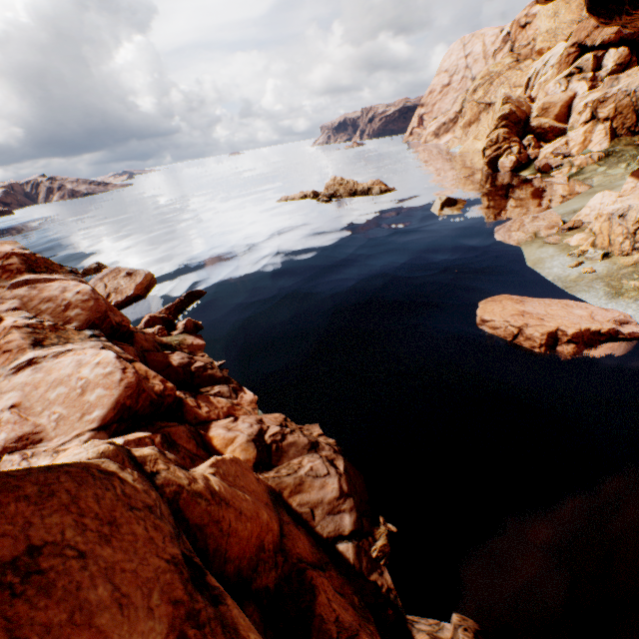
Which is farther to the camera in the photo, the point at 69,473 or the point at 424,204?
the point at 424,204

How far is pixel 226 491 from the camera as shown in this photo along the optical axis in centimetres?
451

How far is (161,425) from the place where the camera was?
7055mm

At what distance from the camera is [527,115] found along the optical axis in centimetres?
4022

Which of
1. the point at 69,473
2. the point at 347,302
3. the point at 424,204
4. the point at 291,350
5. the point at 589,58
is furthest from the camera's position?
the point at 589,58

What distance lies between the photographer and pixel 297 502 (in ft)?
23.4

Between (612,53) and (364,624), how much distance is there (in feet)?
187

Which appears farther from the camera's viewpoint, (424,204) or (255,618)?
(424,204)

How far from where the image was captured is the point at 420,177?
47.4m

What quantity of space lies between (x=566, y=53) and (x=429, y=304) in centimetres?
4691

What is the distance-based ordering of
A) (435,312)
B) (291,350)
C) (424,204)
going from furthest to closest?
(424,204), (435,312), (291,350)

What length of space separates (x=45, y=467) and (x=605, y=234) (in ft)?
71.4

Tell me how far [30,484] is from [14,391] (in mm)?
5527

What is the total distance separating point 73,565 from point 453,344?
42.0ft

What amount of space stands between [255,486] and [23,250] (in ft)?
36.3

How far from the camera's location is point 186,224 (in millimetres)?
44125

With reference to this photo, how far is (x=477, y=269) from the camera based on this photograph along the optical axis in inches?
722

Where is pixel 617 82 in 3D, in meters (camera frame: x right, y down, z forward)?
(32.74, -26.05, 35.09)

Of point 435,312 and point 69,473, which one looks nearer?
point 69,473

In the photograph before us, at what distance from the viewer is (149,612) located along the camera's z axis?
214cm

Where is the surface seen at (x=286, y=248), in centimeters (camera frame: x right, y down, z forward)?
(-287, -613, 2745)

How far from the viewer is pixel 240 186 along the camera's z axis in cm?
7469

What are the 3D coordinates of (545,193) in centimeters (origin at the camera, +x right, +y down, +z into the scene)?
(2100, -1173, 2967)
